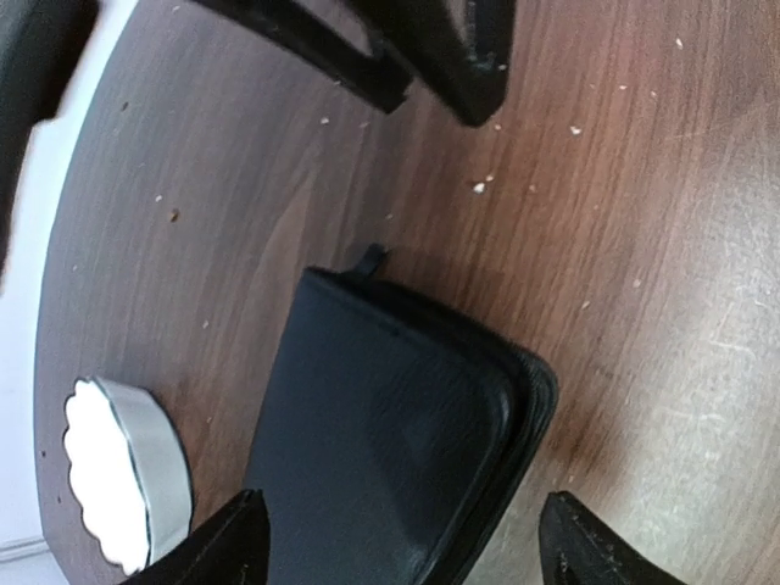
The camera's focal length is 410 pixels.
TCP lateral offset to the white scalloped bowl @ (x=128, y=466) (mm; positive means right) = -151
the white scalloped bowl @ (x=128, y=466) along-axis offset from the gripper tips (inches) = 2.5
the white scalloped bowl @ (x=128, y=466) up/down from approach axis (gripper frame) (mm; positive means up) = -69
